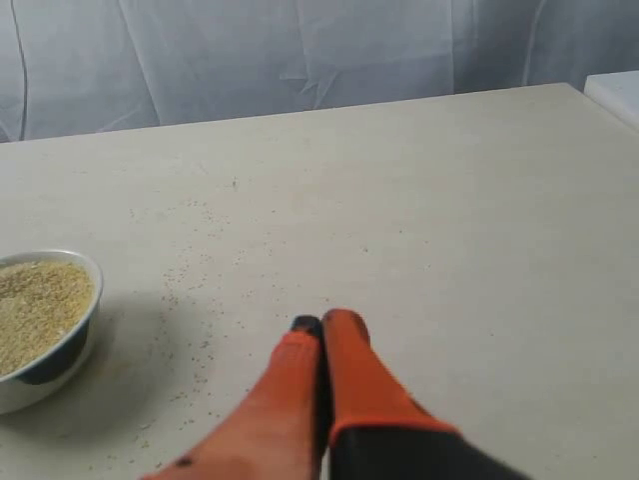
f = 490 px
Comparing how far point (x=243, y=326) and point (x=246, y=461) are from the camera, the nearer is point (x=246, y=461).
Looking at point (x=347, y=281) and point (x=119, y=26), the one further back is point (x=119, y=26).
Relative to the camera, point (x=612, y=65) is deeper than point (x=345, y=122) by 5.5 inches.
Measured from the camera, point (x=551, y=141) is 21.8 inches away.
